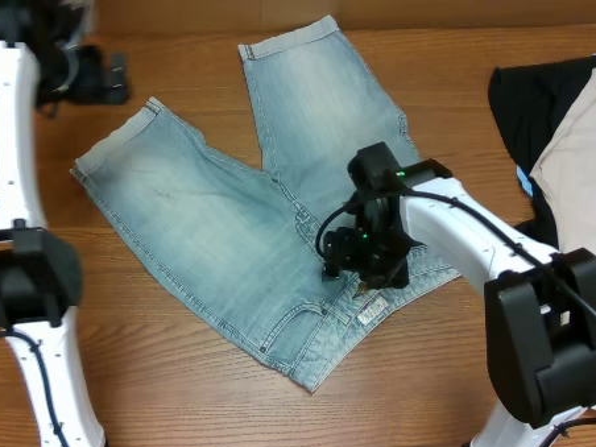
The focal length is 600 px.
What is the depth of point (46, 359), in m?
0.608
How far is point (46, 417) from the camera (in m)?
0.635
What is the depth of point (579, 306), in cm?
50.5
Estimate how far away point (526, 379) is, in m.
0.470
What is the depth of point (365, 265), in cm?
80.1
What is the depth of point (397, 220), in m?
0.663
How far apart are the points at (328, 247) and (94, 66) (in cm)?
38.2
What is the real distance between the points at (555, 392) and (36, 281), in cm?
45.2
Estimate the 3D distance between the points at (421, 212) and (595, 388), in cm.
22.2
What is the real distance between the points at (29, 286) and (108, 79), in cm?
30.1
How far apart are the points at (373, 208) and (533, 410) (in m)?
0.283
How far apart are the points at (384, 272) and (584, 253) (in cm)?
33.7
